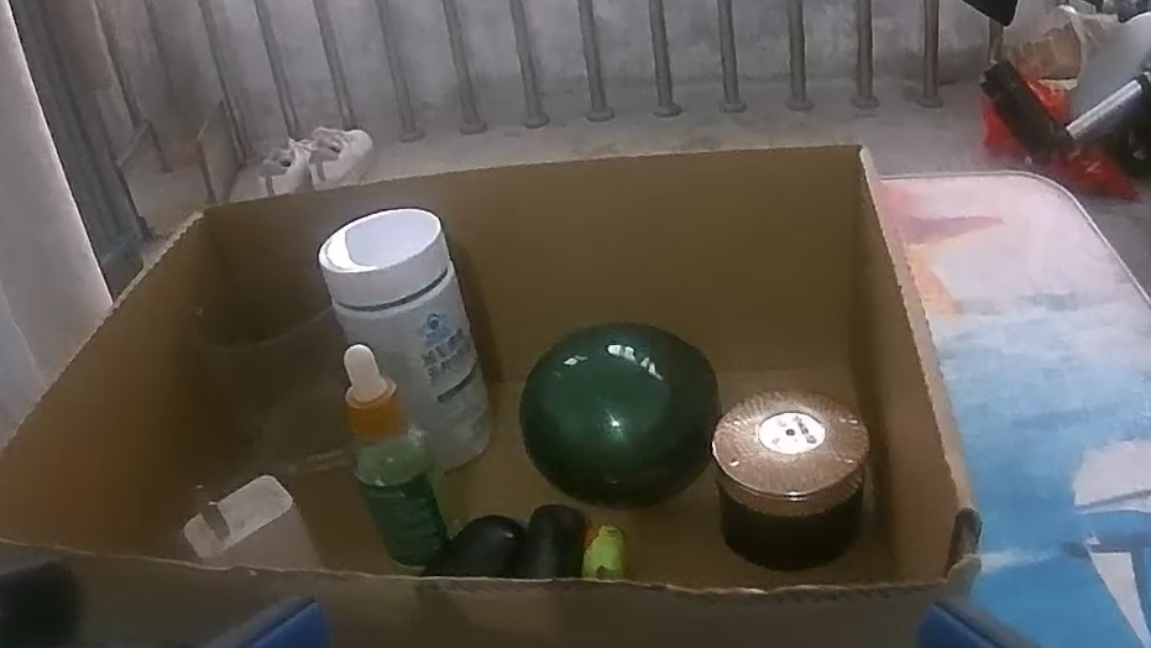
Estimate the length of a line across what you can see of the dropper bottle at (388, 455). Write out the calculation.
Actual size ≈ 2.9 cm
Edges: (354, 465), (426, 445)
Size in the image = √((426 − 354)² + (465 − 445)²) = 75 px
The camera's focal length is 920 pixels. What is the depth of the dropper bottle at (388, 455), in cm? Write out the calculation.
Distance = focal length × actual size ÷ size in the image = 920 × 2.9 ÷ 75 = 35.6 cm
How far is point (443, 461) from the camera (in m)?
0.41
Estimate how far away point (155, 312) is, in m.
0.38
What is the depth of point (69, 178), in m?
1.40
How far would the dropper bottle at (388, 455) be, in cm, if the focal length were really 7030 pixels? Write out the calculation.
Distance = focal length × actual size ÷ size in the image = 7030 × 2.9 ÷ 75 = 271.8 cm
